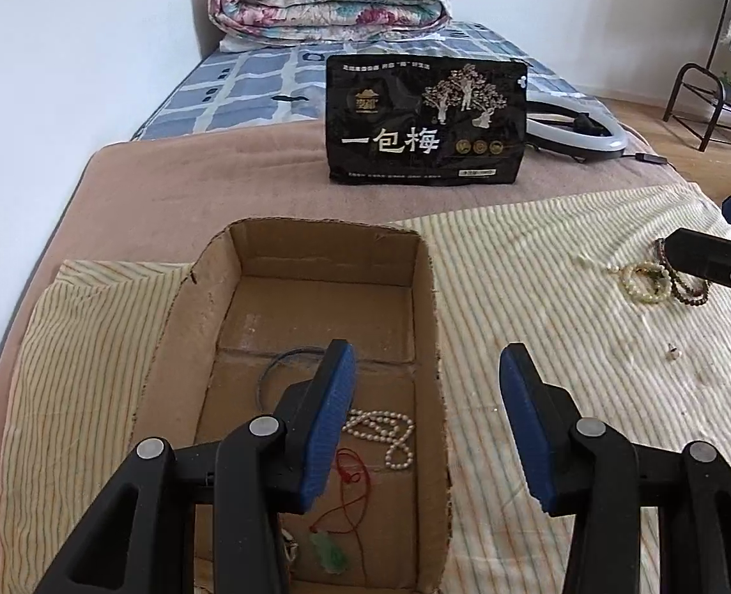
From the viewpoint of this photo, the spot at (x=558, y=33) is 1352 millimetres away.
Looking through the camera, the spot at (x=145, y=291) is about 334 millimetres away.
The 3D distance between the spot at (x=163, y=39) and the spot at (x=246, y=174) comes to 572 millimetres.
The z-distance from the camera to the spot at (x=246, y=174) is 468 millimetres.
